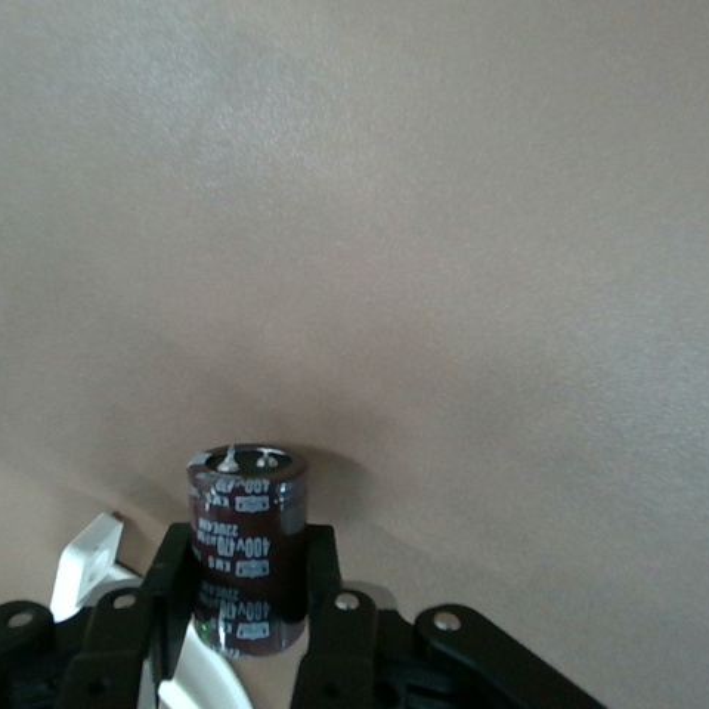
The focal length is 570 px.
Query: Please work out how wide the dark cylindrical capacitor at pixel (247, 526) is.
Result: About 2.9 cm.
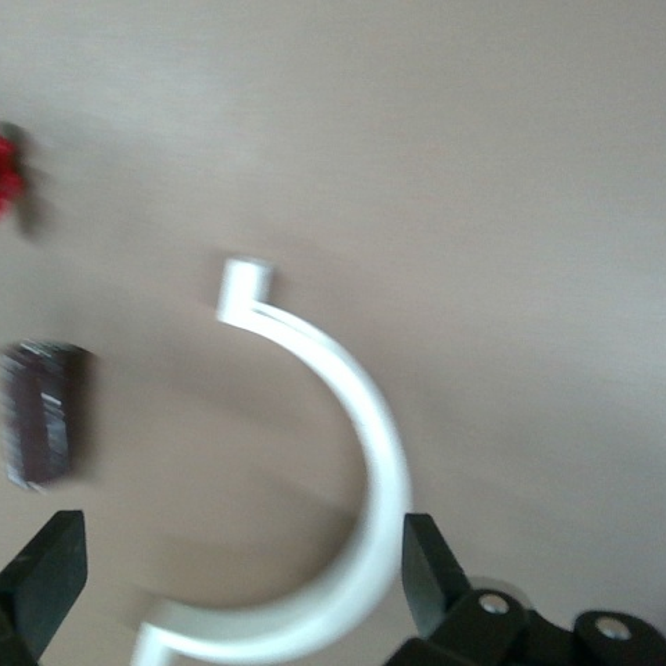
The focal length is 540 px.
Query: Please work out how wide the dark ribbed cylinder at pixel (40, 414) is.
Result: About 3.6 cm.
